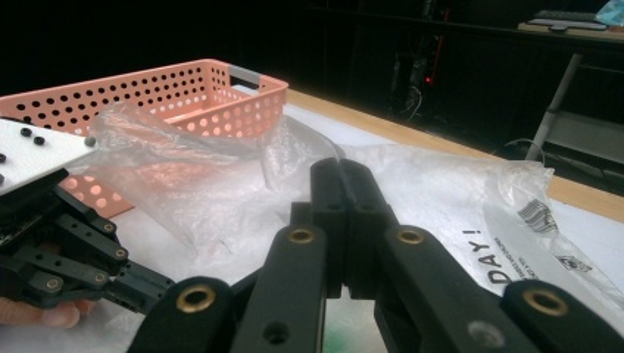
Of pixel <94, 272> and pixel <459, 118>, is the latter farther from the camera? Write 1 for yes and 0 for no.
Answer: 1
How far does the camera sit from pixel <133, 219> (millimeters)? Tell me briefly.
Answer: About 317 mm from the camera.
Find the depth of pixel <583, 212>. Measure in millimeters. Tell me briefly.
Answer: Roughly 329 mm from the viewpoint.
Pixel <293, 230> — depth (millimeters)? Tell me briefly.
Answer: I'd estimate 73 mm.
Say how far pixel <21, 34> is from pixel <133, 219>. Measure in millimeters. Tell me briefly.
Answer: 853 mm or so.
